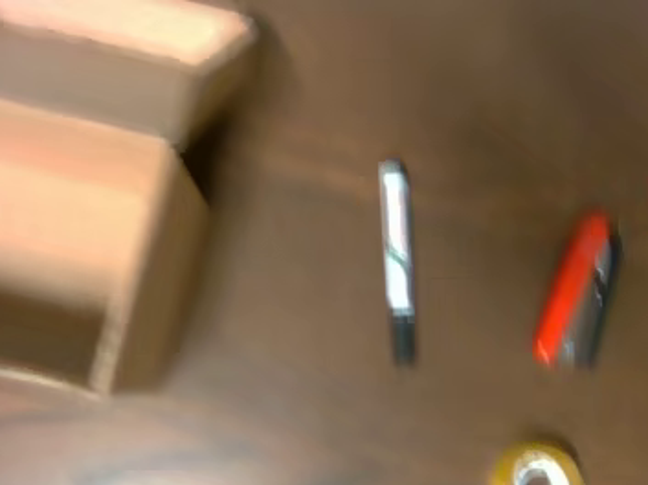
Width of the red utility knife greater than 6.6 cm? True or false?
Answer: false
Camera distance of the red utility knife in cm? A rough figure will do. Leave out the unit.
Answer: 40
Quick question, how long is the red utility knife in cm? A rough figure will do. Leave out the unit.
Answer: 11
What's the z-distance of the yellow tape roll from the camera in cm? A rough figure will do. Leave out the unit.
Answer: 40
